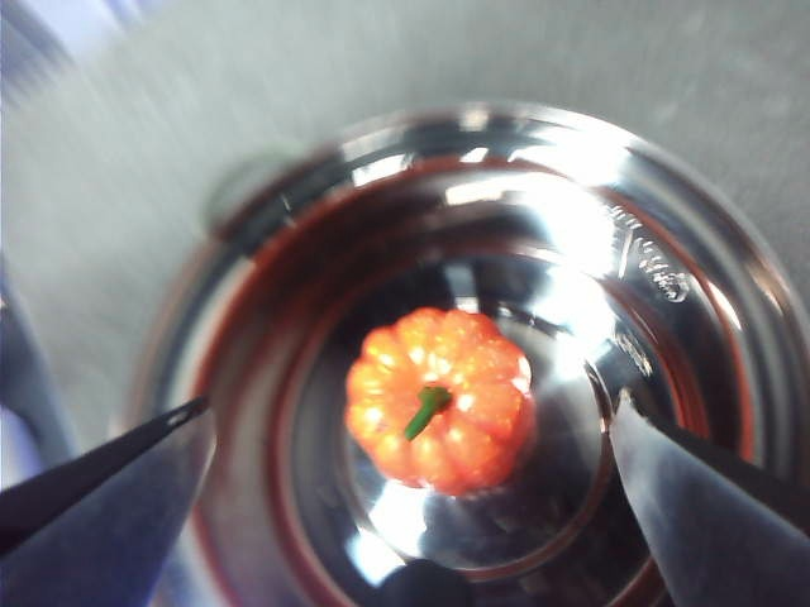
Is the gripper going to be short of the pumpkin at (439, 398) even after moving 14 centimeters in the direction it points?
No
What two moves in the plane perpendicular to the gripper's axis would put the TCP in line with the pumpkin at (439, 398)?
Right: 1.0 centimeters, down: 4.0 centimeters
